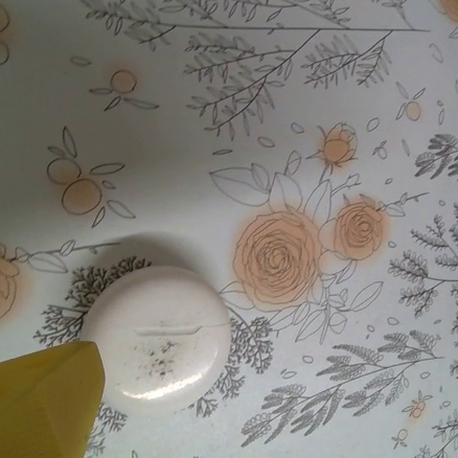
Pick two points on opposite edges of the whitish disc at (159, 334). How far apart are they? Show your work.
Actual size ≈ 4.8 cm
Edge pixels: (134, 271), (187, 405)
Size in pixels = sqrt((187 - 134)^2 + (405 - 271)^2) = 144 px
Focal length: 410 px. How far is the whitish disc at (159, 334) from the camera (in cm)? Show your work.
Distance from the camera = focal length * actual size / size in pixels = 410 * 4.8 / 144 = 13.7 cm
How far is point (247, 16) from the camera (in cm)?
16.1
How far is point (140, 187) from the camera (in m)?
0.145
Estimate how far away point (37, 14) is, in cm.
13.0
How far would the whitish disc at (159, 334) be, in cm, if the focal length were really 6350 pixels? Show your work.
Distance from the camera = focal length * actual size / size in pixels = 6350 * 4.8 / 144 = 211.7 cm
